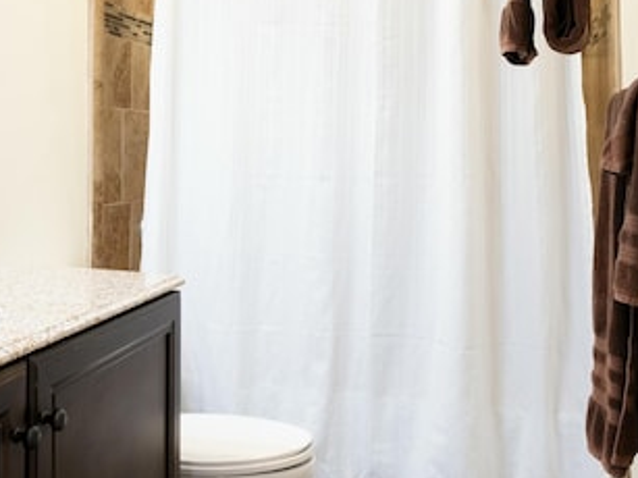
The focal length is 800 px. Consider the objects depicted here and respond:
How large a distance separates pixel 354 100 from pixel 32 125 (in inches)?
35.2

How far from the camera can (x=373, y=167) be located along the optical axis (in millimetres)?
2291

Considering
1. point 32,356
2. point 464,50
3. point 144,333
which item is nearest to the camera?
point 32,356

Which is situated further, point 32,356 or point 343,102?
point 343,102

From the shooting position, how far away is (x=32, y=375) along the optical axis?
3.71 ft

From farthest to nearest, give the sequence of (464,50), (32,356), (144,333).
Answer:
(464,50) > (144,333) > (32,356)

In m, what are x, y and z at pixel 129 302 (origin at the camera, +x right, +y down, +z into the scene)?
(-0.34, 0.12, 1.43)

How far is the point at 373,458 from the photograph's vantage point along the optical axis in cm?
234

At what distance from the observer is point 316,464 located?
2364mm

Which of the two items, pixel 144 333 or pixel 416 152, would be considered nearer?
pixel 144 333

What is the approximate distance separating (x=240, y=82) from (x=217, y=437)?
103 cm

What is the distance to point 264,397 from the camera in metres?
2.38

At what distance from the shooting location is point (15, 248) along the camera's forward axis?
6.68ft

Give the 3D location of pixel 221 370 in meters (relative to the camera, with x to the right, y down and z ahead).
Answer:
(-0.30, 0.40, 2.40)

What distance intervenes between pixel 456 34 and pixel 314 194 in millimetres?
584

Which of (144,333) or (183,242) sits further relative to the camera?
(183,242)

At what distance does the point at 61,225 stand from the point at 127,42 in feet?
2.30

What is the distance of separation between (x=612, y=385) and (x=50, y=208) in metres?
1.52

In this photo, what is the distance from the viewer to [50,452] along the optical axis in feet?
3.86

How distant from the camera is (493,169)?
2.24 metres

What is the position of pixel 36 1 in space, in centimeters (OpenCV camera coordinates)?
(-76, -63, 210)

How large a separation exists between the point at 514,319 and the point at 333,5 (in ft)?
3.35

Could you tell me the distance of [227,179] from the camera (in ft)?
7.77
